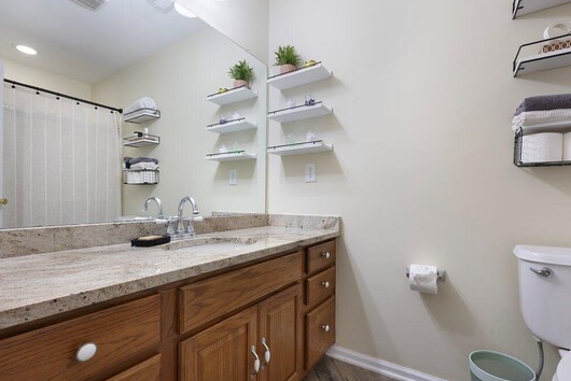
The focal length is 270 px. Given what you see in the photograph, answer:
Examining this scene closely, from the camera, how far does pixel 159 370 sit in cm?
74

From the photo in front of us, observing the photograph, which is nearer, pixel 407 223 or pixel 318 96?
pixel 407 223

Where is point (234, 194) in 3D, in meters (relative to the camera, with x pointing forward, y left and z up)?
(1.89, 0.34, -0.03)

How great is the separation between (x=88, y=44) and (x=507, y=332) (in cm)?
225

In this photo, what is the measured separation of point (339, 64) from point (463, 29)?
2.22 ft

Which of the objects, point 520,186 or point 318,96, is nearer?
point 520,186

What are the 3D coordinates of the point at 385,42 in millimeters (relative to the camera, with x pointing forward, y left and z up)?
(1586, -587, 864)

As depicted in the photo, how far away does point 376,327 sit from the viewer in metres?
1.57

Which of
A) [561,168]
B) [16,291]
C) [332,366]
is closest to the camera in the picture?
[16,291]

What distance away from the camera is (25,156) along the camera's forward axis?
3.28 feet

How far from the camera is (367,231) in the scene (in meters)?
1.61

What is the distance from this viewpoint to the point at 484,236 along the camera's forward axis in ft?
4.21

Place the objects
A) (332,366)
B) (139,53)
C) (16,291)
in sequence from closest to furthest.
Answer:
(16,291)
(139,53)
(332,366)

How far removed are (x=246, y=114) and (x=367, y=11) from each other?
0.99 meters

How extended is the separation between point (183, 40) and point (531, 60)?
170cm

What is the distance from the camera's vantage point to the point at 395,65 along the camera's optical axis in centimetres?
154

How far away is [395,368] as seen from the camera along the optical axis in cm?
149

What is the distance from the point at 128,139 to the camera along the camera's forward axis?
130 centimetres

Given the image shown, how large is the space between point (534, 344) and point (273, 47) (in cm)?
233

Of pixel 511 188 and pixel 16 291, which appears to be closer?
pixel 16 291

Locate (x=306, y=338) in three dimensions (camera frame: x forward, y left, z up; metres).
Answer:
(1.38, -0.11, -0.77)

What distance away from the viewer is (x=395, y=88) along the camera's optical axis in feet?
5.05

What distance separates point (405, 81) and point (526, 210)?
0.89 metres
